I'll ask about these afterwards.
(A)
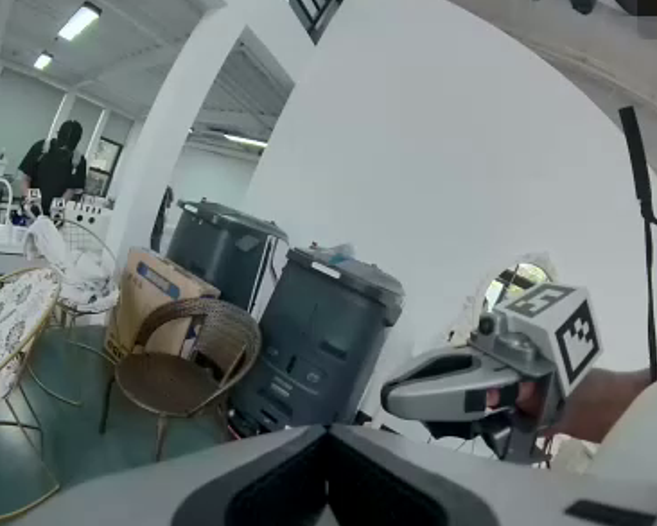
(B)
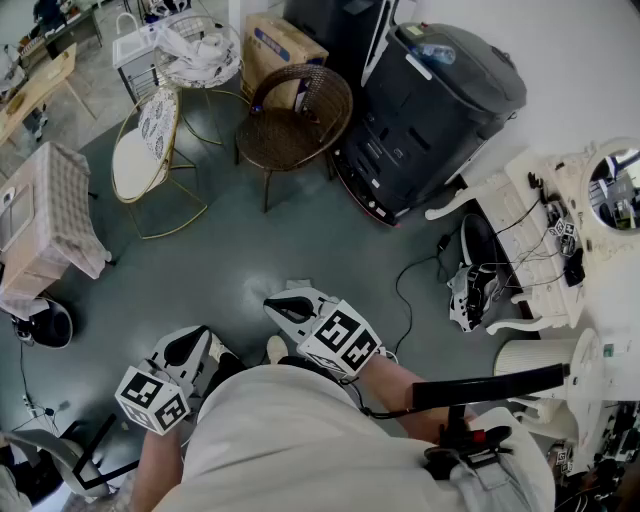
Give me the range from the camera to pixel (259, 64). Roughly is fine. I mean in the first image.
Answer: 215 cm from the camera.
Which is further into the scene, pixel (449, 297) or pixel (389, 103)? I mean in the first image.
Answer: Pixel (389, 103) is the more distant one.
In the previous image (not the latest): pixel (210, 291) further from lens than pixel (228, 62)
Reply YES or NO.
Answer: NO
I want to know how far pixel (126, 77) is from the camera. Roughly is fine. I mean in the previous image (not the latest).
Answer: Looks like 327 cm.
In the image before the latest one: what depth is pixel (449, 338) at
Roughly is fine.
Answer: It's 161 cm away.
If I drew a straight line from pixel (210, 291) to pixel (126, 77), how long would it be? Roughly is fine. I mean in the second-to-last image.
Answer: Approximately 449 cm.
